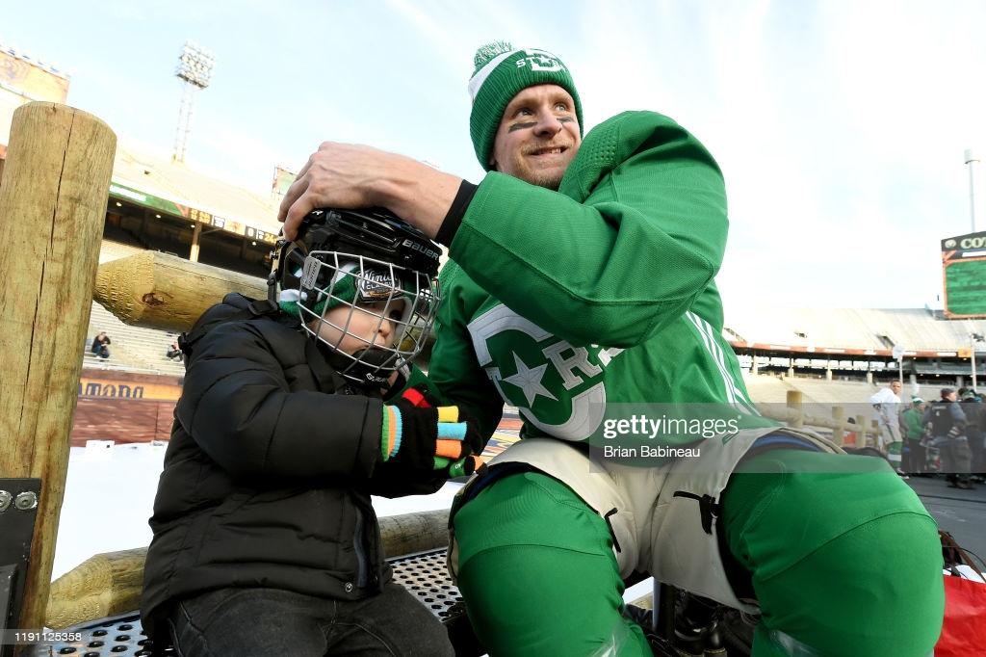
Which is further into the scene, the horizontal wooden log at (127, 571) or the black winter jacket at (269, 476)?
Of the horizontal wooden log at (127, 571) and the black winter jacket at (269, 476), the camera is farther from the horizontal wooden log.
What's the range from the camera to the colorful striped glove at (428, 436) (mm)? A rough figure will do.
Measured from the camera, the colorful striped glove at (428, 436) is 1046mm away.
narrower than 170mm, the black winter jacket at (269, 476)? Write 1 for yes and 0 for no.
0
